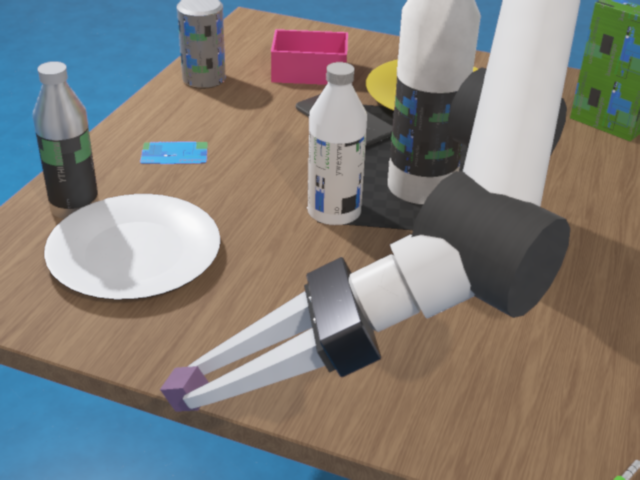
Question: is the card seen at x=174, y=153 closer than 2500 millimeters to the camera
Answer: Yes

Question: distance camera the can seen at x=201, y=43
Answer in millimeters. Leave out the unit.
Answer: 1312

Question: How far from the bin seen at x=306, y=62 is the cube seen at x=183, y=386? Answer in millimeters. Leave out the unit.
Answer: 754

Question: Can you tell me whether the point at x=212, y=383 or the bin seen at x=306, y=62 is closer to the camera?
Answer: point at x=212, y=383

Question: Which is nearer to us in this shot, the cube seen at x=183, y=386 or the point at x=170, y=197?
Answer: cube seen at x=183, y=386

